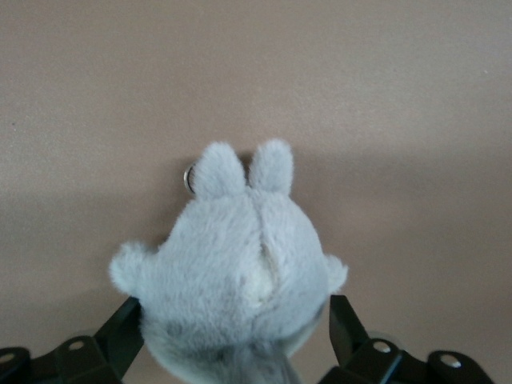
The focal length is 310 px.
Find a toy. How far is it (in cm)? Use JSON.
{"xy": [235, 276], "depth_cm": 12.3}
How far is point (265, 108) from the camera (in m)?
0.17
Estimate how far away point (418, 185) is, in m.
0.20
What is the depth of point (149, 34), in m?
0.16
